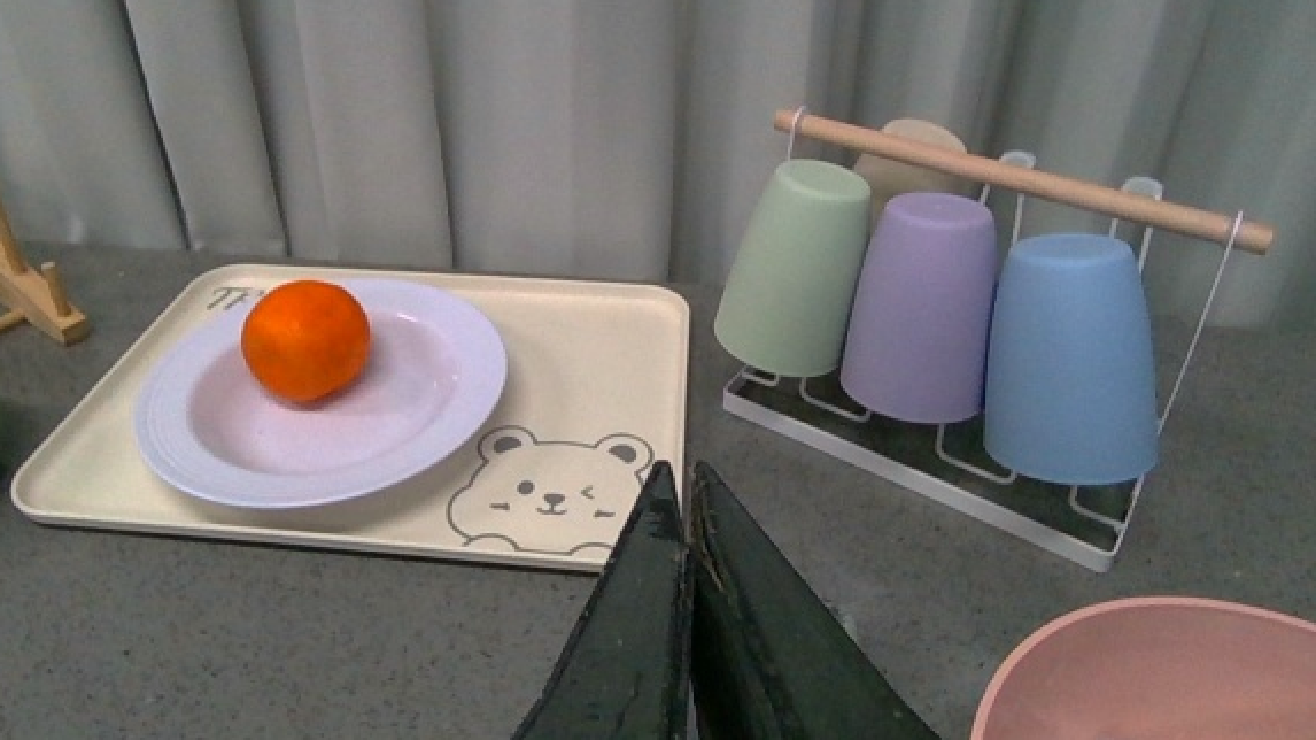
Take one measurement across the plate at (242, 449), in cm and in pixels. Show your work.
True size ≈ 21.6 cm
Opposite edges: (138, 441), (503, 351)
Size in pixels = √((503 − 138)² + (441 − 351)²) = 376 px
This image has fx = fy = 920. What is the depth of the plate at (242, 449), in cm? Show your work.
Distance from the camera = focal length × true size ÷ size in pixels = 920 × 21.6 ÷ 376 = 52.9 cm
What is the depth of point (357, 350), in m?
0.574
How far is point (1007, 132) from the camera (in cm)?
67.8
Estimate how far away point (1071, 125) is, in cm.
63.7
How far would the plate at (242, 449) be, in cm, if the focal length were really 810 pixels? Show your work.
Distance from the camera = focal length × true size ÷ size in pixels = 810 × 21.6 ÷ 376 = 46.5 cm
